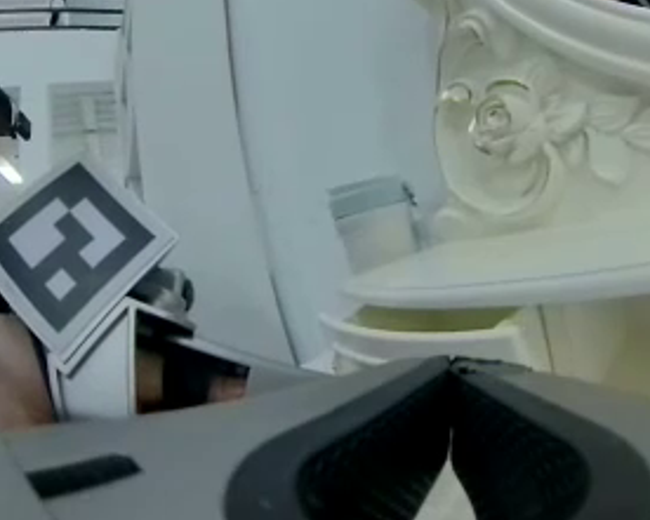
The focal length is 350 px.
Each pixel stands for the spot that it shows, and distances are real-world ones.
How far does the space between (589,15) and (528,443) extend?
0.26m

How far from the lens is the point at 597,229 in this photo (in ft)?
0.65

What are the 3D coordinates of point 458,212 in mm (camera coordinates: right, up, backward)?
(125, 43, -321)

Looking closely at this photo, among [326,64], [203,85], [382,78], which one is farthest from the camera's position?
[203,85]

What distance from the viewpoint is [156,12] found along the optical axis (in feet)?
2.58

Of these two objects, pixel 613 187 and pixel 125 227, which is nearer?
pixel 125 227

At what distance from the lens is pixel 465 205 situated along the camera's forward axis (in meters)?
0.31

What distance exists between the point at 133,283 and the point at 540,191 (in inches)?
10.55

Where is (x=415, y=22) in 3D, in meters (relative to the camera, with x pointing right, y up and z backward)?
(0.095, 0.290, -0.362)

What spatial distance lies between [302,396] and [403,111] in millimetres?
408

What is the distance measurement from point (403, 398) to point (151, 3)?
1.07 m

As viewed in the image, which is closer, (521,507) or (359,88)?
(521,507)

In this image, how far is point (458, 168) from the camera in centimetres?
30.6

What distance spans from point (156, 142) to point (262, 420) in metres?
0.87

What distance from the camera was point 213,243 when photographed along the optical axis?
87.2 centimetres

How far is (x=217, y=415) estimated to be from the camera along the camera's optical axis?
0.09 m

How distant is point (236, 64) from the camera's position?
0.86m

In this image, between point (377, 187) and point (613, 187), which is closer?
point (613, 187)

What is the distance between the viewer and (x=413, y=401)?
0.287 feet

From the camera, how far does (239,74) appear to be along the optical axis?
0.86 metres

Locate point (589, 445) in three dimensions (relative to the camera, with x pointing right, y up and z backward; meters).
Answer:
(0.045, -0.038, -0.052)

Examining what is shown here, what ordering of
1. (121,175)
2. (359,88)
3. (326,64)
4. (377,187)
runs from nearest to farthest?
1. (377,187)
2. (359,88)
3. (326,64)
4. (121,175)

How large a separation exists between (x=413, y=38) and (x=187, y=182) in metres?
0.64
